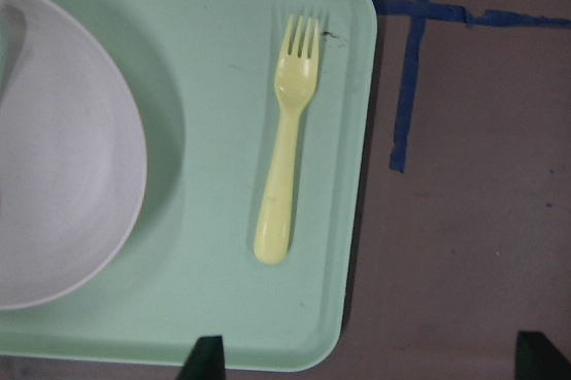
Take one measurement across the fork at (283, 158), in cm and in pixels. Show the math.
True span: about 16.2 cm
Opposite edges: (267, 264), (305, 15)
Span in the image = sqrt((305 - 267)^2 + (264 - 15)^2) = 252 px
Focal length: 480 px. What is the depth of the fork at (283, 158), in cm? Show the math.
Distance = focal length * true span / span in the image = 480 * 16.2 / 252 = 30.9 cm
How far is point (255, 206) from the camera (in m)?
0.318
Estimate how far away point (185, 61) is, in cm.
29.5
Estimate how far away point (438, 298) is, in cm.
34.0
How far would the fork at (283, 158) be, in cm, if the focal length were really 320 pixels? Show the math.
Distance = focal length * true span / span in the image = 320 * 16.2 / 252 = 20.6 cm
